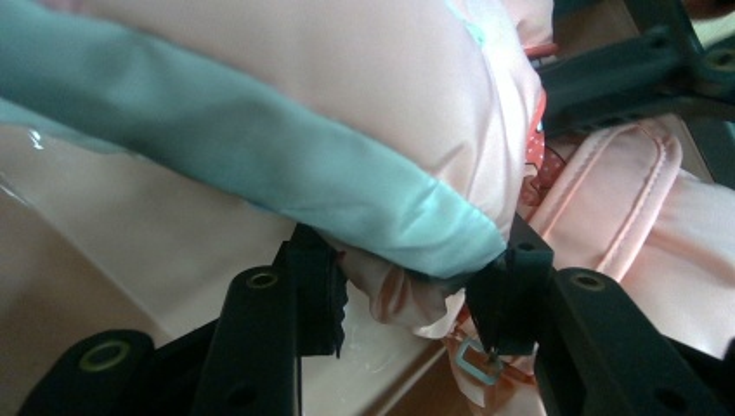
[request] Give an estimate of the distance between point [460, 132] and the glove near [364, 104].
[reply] 1.9cm
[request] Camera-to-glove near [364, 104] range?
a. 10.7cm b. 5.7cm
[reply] b. 5.7cm
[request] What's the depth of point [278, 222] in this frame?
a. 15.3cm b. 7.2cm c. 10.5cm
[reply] a. 15.3cm
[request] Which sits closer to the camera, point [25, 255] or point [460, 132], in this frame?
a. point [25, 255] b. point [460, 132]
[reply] b. point [460, 132]
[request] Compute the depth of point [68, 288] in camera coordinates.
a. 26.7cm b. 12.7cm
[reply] b. 12.7cm
